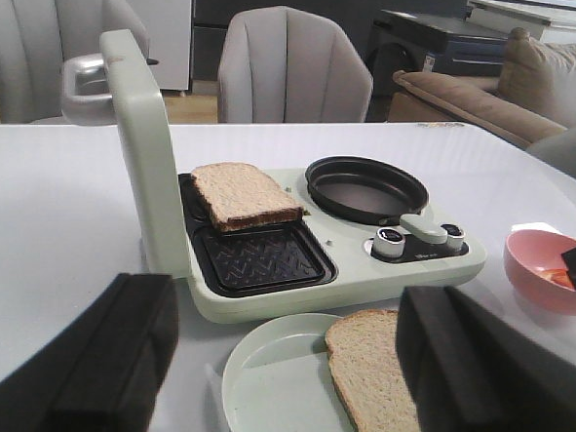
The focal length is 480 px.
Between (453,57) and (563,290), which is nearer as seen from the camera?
(563,290)

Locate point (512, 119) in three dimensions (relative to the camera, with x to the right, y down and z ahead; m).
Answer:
(0.729, -0.314, 1.553)

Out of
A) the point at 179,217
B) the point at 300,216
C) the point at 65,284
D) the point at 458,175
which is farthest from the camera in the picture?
the point at 458,175

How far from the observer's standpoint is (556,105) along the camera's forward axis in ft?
6.101

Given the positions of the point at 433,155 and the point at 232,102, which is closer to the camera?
the point at 433,155

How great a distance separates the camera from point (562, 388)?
7.0 cm

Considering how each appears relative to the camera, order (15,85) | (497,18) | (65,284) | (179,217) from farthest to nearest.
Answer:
1. (497,18)
2. (15,85)
3. (65,284)
4. (179,217)

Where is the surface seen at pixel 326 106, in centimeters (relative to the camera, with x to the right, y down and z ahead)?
(11.9, -34.3, 148.9)

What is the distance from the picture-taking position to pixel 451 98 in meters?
1.768

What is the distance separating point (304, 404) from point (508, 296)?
12.36 inches

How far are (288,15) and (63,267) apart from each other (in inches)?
45.63

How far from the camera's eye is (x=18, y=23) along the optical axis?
1440 millimetres

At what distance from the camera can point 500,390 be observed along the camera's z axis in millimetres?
80

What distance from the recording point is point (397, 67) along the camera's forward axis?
7.603ft

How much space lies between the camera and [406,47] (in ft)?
7.441

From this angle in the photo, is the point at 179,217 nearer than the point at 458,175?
Yes

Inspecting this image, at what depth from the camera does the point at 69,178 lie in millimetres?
695

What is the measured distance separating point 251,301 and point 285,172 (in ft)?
0.903

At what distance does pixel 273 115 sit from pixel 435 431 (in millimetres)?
1448

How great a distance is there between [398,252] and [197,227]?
0.724 ft

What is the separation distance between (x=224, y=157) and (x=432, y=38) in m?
1.661

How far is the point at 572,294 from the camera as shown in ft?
1.699

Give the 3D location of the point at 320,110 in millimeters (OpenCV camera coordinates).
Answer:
(102, -333, 1499)
